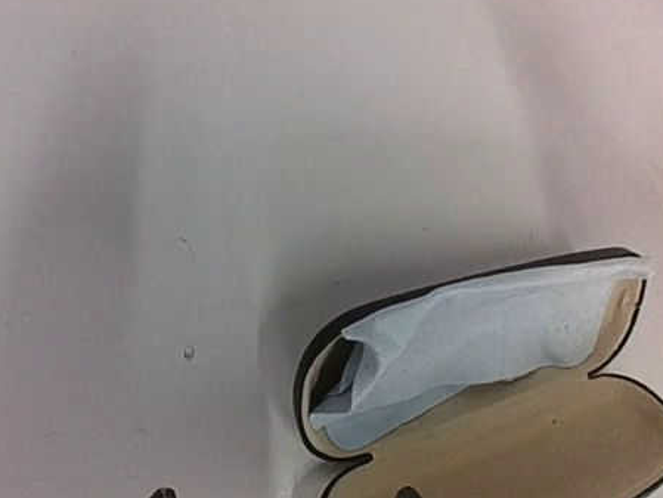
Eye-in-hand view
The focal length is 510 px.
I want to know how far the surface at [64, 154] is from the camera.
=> approximately 184 mm
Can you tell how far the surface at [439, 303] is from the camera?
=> approximately 140 mm
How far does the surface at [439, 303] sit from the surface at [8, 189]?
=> approximately 167 mm
